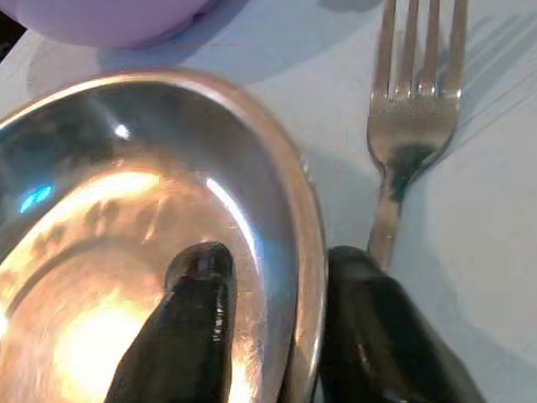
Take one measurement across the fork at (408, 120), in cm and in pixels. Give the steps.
Real size ≈ 2.2 cm
Edges: (369, 115), (455, 126)
Size in the image = √((455 - 369)² + (126 - 115)²) = 87 px
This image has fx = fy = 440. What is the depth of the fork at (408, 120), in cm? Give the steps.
Distance = focal length · real size / size in the image = 440 · 2.2 / 87 = 11.1 cm
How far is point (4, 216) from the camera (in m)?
0.174
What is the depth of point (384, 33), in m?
0.134
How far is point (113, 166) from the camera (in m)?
0.165
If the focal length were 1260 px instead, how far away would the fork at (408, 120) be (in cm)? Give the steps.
Distance = focal length · real size / size in the image = 1260 · 2.2 / 87 = 31.9 cm
